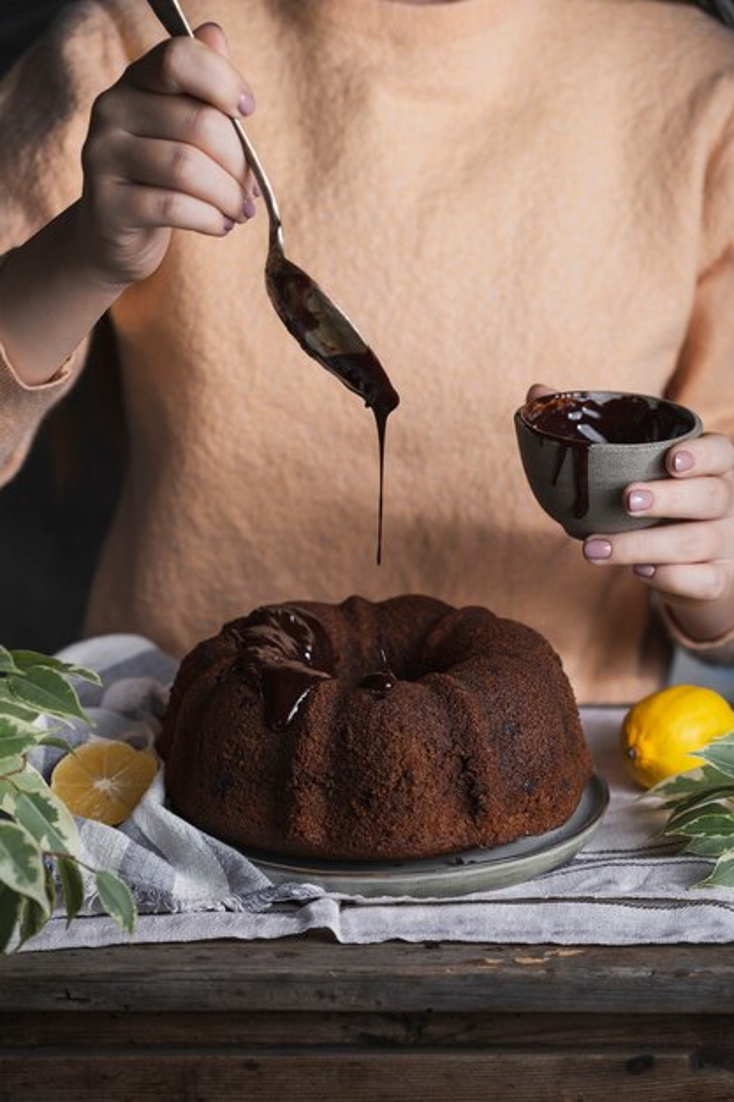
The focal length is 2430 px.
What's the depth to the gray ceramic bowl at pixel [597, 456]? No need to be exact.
122 centimeters
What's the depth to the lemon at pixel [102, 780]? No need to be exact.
129 centimeters
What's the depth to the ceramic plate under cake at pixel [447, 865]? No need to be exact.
121 centimeters
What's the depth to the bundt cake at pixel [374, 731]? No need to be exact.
121 centimeters
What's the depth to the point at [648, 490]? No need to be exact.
124 centimeters
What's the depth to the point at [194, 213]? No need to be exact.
125 centimeters
